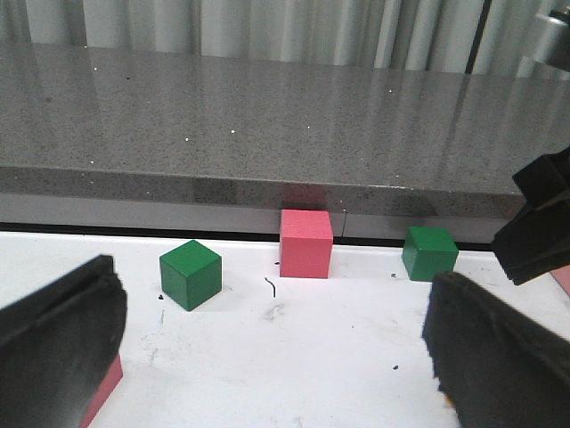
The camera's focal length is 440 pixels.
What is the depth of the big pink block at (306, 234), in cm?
53.2
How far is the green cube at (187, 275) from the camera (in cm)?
49.4
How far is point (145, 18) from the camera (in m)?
1.043
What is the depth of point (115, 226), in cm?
58.0
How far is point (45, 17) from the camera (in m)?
1.025
